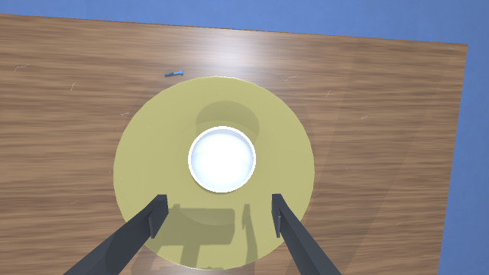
left-right and up-down from the gripper axis to the bolt - 7.3 cm left; 9.9 cm up
the plate @ 198,210 left or right of hand - Left
closest to fingertips between the bowl @ 221,159 and the spot at pixel 59,66 - The bowl @ 221,159
the spot at pixel 10,121 in-plane gripper correction - 27.5 cm left; 4.1 cm up
sideways alignment to the spot at pixel 449,90 - 34.4 cm right
